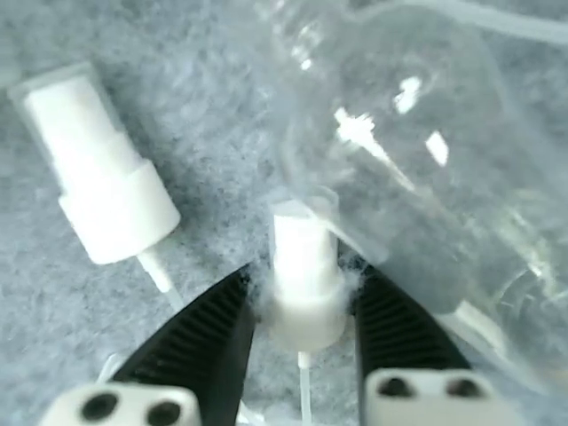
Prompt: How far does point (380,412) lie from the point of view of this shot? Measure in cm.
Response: I'd say 7.1 cm.

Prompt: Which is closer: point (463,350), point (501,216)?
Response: Point (501,216) is closer.

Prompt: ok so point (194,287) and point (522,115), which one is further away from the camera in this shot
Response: Point (194,287).

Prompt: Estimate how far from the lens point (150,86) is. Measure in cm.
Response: It's 9.5 cm away.

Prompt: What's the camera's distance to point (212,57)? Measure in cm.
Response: That's 9.1 cm.

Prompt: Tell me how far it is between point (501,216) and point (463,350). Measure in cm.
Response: It's about 5.4 cm.

